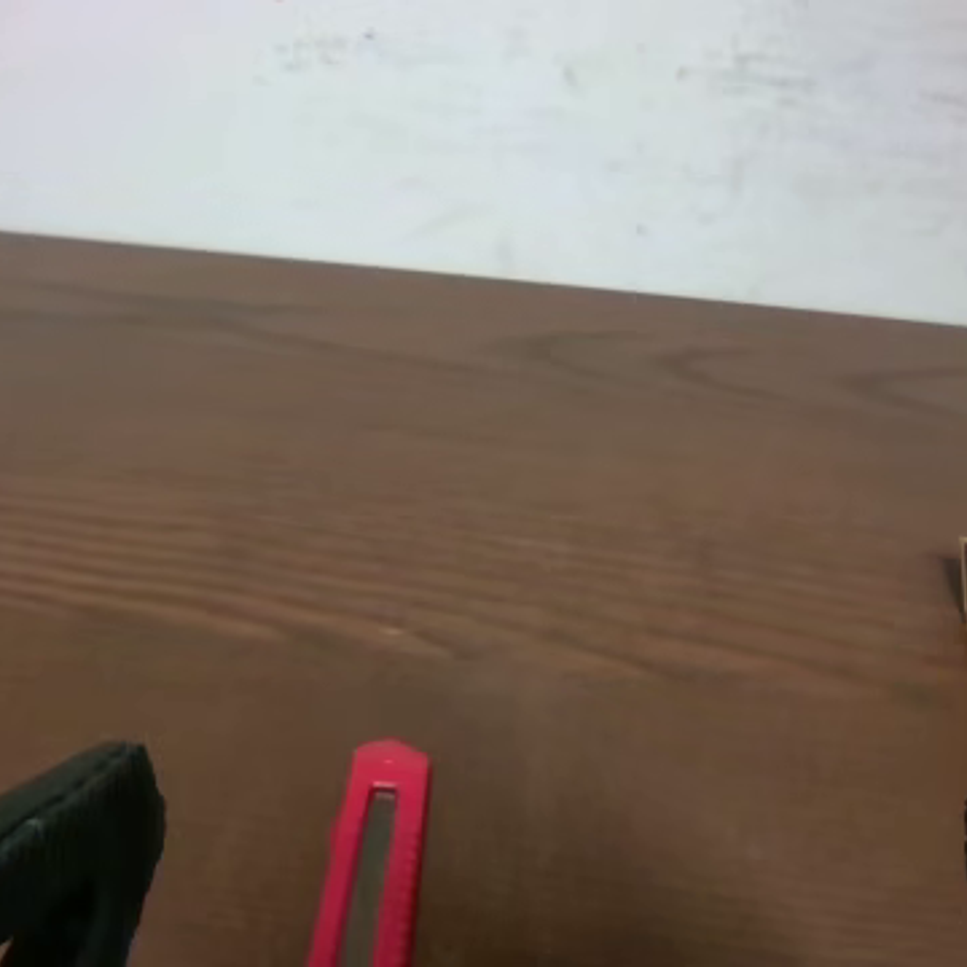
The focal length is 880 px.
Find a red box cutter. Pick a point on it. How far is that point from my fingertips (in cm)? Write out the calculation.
Where the fingertips would meet: pixel (549, 793), depth: about 9.5 cm
Red box cutter: pixel (374, 922), depth: about 23.1 cm
Forward = object depth - fingertip depth = 23.1 - 9.5 = 13.6 cm
Right of the fingertips: about -4.8 cm
Down from the fingertips: about 8.3 cm
Total distance = sqrt(forward^2 + right^2 + down^2) = sqrt(13.6^2 + (-4.8)^2 + 8.3^2) = 16.6 cm
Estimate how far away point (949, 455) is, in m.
0.454
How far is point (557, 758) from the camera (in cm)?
28.3
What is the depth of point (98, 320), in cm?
50.7
